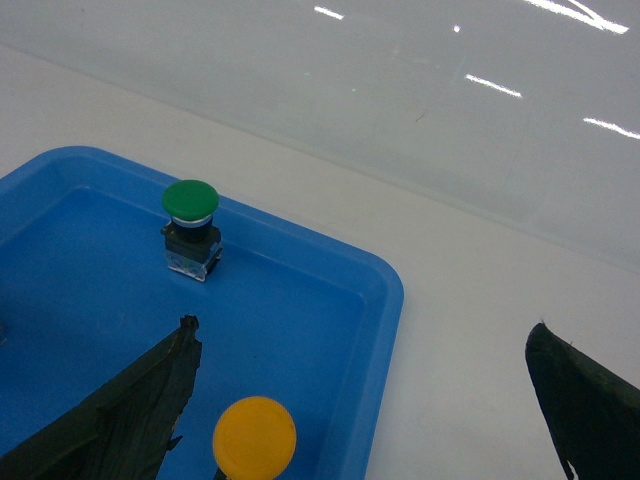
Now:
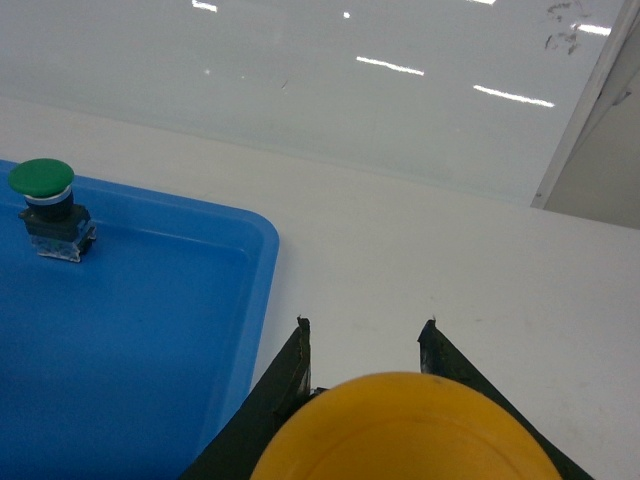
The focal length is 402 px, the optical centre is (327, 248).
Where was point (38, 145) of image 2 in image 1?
[176, 151]
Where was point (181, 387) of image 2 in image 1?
hidden
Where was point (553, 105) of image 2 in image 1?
out of view
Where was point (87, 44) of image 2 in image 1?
[233, 58]
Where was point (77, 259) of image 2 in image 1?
[202, 278]
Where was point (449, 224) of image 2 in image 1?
[580, 295]
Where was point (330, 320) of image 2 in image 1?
[445, 391]
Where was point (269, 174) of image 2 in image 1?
[388, 209]
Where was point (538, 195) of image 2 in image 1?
out of view
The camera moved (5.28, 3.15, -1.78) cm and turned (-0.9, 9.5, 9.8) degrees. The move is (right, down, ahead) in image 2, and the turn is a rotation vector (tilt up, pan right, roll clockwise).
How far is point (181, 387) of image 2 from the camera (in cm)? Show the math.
In image 1: hidden, so can't triangulate
Depth by eye ≈ 26.8 cm
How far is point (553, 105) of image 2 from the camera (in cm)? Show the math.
In image 1: out of view, so can't triangulate
Depth by eye ≈ 50.4 cm
